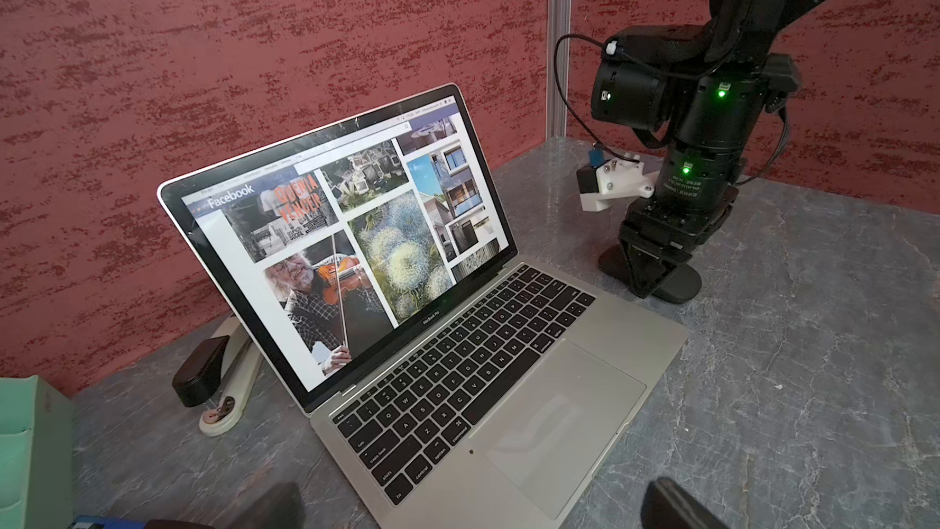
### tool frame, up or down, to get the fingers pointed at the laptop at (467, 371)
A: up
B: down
B

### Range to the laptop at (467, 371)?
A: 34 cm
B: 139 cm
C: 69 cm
A

